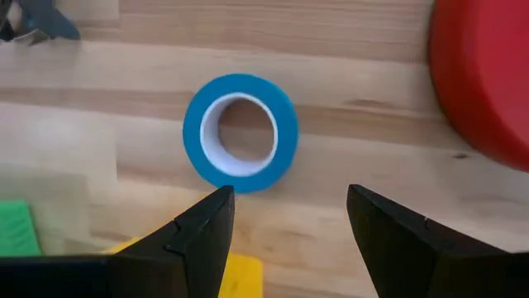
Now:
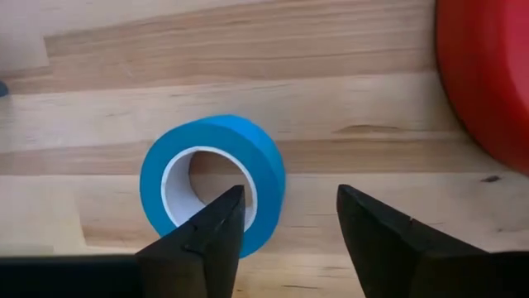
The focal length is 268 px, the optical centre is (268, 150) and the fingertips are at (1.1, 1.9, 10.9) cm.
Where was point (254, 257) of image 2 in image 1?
[261, 200]
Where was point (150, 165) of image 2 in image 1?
[191, 112]
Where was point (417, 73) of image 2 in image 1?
[411, 64]
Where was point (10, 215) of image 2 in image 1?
[57, 145]
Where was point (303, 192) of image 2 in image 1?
[311, 151]
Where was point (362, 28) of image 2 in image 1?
[372, 23]
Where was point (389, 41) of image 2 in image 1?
[392, 36]
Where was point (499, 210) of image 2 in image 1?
[464, 183]
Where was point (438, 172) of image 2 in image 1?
[419, 146]
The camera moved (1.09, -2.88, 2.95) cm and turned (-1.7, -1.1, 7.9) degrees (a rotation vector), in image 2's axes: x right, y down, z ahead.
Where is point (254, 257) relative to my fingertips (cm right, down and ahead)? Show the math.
Match in image 1: (261, 200)
Lens distortion: small
Without the rotation = (261, 200) rotated by (1.7, 1.1, -7.9) degrees = (273, 192)
Disparity in y = 192 - 257 = -65 px
Pixels from centre = 192 - 150 = 42 px
Depth = (focal length * move down - pixels from centre * move ahead) / disparity = (268 * (-2.88) - 42 * 2.95) / (-65) = (-771.84 - 123.9) / (-65) = -895.74 / (-65) = 13.8 cm
Right of the camera = (x - centre x) * depth / focal length = (254 - 268) * 13.8 / 268 = -0.7 cm
Down from the camera = (y - centre y) * depth / focal length = (257 - 150) * 13.8 / 268 = 5.5 cm
Offset = (right, down, depth) - fingertips = (-0.7, 5.5, 13.8) - (1.1, 1.9, 10.9) = (-1.8, 3.6, 2.9) cm
If I closed now, would that point be between the fingertips? no
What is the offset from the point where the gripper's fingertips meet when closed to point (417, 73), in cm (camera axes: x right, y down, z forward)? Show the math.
Match in image 1: (411, 64)
Lens distortion: small
Without the rotation = (411, 64) rotated by (1.7, 1.1, -7.9) degrees = (405, 35)
Disparity in y = 35 - 73 = -38 px
Pixels from centre = 35 - 150 = -115 px
Depth = (focal length * move down - pixels from centre * move ahead) / disparity = (268 * (-2.88) - (-115) * 2.95) / (-38) = (-771.84 - (-339.25)) / (-38) = -432.59 / (-38) = 11.4 cm
Right of the camera = (x - centre x) * depth / focal length = (417 - 268) * 11.4 / 268 = 6.3 cm
Down from the camera = (y - centre y) * depth / focal length = (73 - 150) * 11.4 / 268 = -3.3 cm
Offset = (right, down, depth) - fingertips = (6.3, -3.3, 11.4) - (1.1, 1.9, 10.9) = (5.2, -5.2, 0.5) cm
If I closed now, would that point be between the fingertips? no
